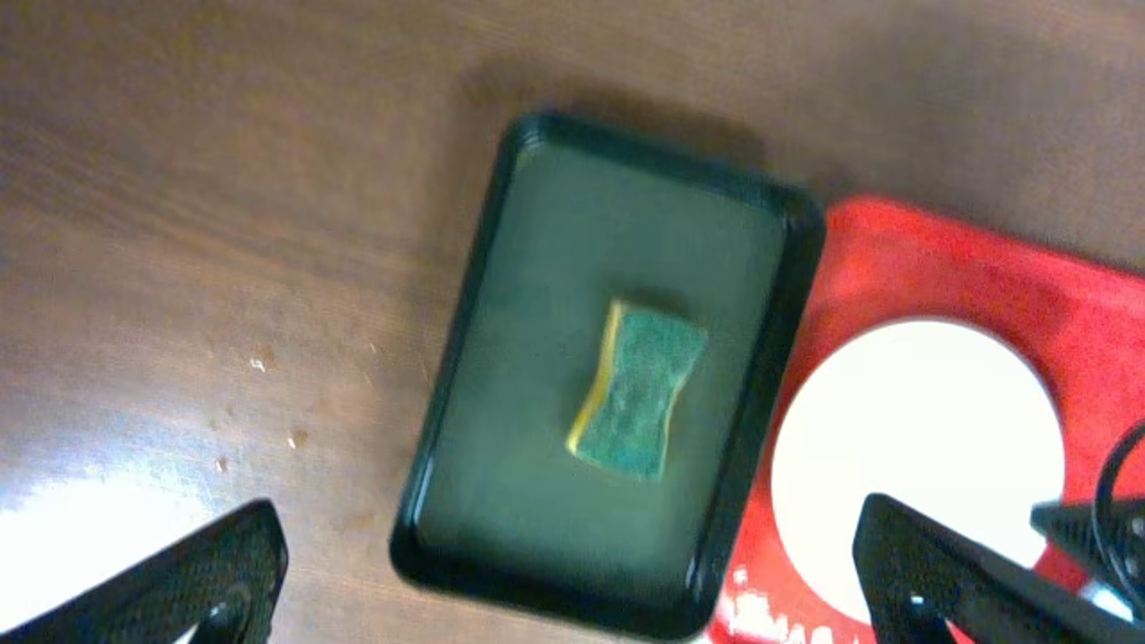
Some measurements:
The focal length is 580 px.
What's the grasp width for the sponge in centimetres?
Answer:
4.7
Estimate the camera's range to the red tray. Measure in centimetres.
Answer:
37.0
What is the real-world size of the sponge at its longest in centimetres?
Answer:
9.4
